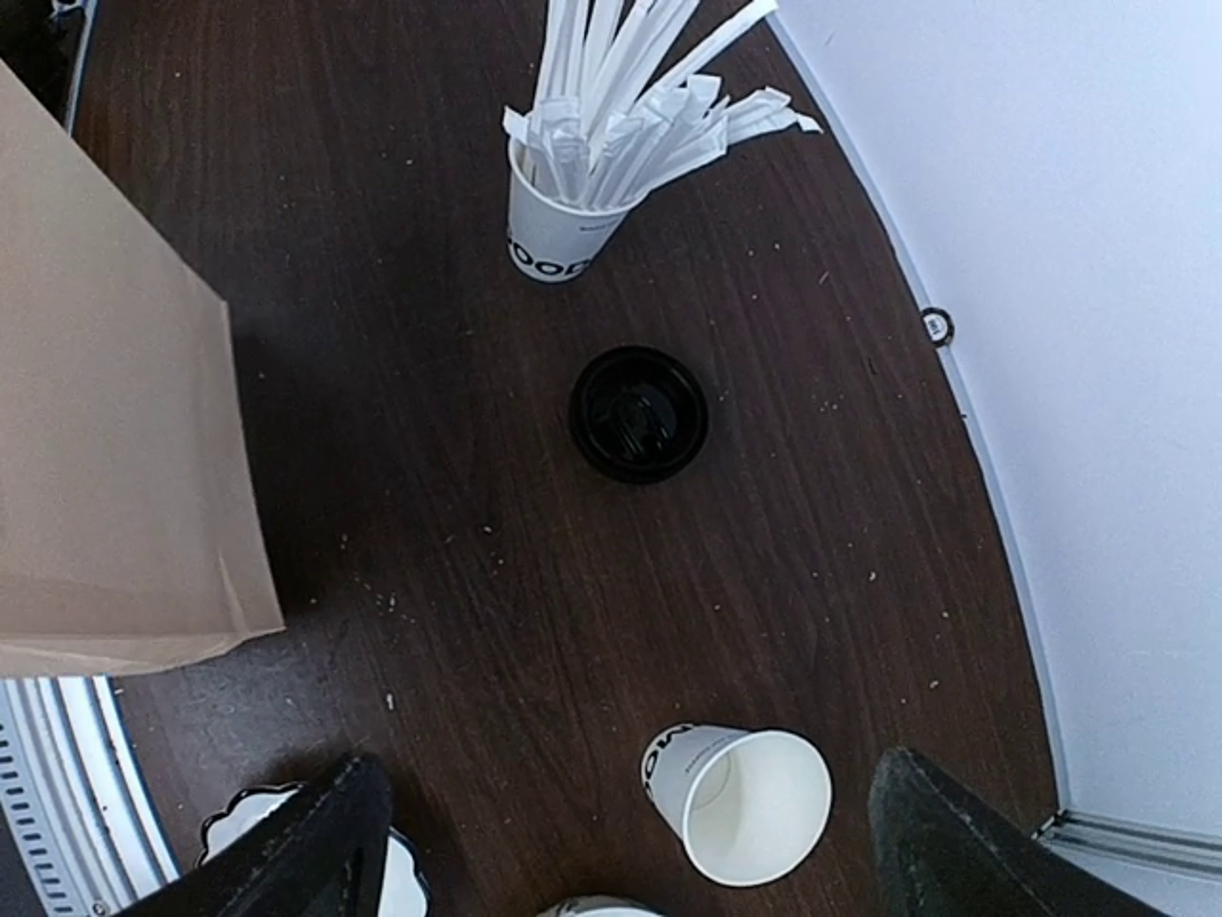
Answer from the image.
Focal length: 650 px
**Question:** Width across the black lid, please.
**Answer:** 8.9 cm

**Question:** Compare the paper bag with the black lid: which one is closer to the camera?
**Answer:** The paper bag

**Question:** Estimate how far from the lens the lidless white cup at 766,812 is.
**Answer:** 30.9 cm

